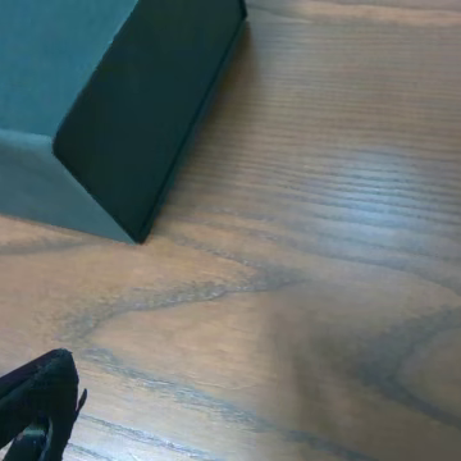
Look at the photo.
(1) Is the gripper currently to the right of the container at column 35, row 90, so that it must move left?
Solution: Yes.
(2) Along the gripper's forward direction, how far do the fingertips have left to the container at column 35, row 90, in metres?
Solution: 0.091
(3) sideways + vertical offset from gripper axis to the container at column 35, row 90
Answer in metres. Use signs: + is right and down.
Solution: [-0.091, -0.054]
